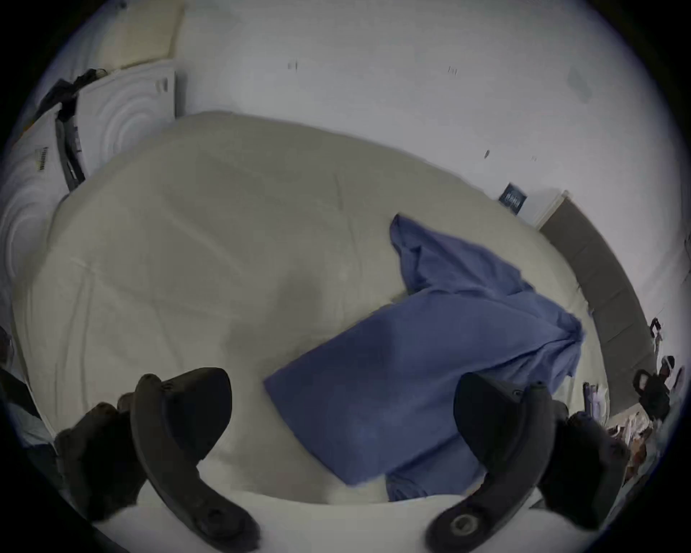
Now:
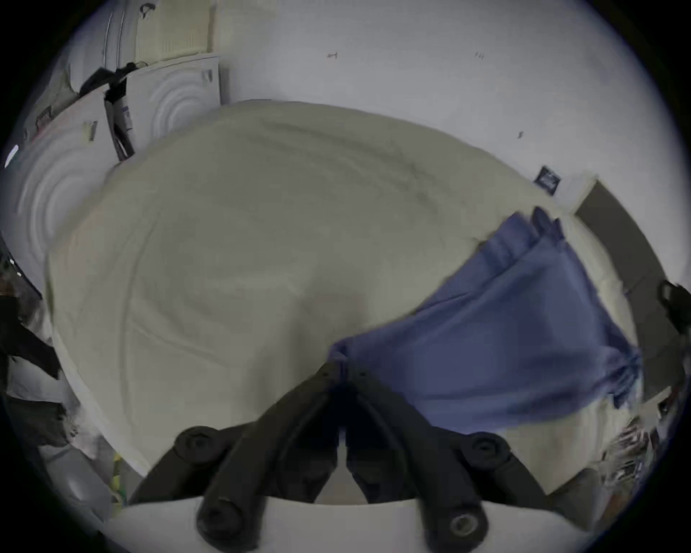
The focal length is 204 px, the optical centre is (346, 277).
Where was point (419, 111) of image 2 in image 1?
[381, 125]
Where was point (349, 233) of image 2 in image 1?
[258, 356]
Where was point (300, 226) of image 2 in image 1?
[208, 348]
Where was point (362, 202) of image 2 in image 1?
[276, 304]
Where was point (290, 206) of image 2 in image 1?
[199, 315]
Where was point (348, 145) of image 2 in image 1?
[280, 194]
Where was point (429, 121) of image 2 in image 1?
[392, 135]
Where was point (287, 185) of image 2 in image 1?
[197, 278]
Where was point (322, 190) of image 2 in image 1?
[233, 287]
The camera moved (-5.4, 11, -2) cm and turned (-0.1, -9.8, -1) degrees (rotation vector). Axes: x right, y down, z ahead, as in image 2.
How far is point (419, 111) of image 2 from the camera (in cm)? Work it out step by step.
Match in image 1: (381, 125)
Lens distortion: too large to triangulate
Depth by eye ≈ 70.6 cm
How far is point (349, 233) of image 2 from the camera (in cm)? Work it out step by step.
Match in image 1: (258, 356)
Lens distortion: too large to triangulate
Depth by eye ≈ 19.2 cm
